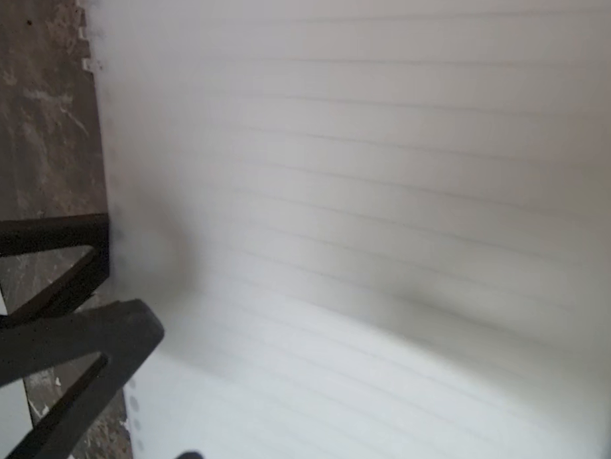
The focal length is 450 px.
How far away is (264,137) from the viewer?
13.5 cm

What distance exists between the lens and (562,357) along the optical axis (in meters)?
0.089

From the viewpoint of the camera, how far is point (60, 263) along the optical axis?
0.854ft

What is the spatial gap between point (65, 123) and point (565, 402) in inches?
8.96

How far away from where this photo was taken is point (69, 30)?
21.1cm

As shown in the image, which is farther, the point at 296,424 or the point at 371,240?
the point at 296,424

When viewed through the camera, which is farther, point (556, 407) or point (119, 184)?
point (119, 184)

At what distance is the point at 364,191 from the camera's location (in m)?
0.116

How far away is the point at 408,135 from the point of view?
10.4cm

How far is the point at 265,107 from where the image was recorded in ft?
0.434

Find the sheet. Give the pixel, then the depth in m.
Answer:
[396,136], 0.107 m

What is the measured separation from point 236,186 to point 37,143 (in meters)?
0.151

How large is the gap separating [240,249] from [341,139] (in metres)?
0.053

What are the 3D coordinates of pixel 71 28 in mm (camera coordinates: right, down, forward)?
(-93, -78, 210)

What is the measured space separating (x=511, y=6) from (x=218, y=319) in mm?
130

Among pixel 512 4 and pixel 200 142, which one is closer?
pixel 512 4

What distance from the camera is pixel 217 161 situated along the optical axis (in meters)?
0.150

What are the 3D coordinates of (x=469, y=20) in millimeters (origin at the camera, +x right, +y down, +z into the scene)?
(35, -42, 89)
